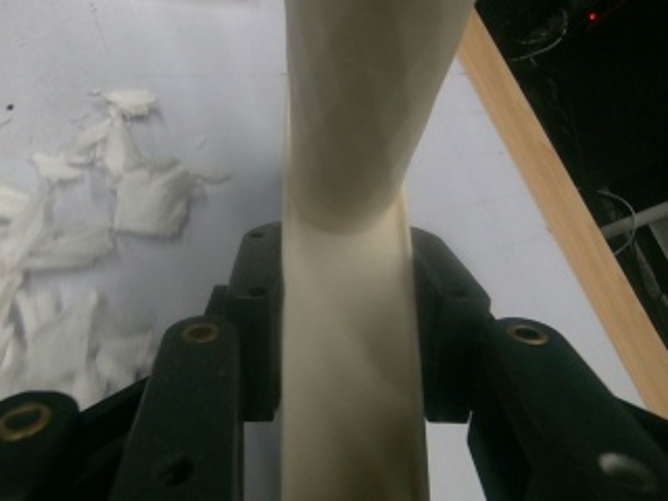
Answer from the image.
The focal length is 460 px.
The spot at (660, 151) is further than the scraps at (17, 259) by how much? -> About 124.6 cm.
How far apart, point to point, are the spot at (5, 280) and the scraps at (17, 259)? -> About 0.7 cm.
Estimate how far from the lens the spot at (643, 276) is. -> About 142.4 cm.
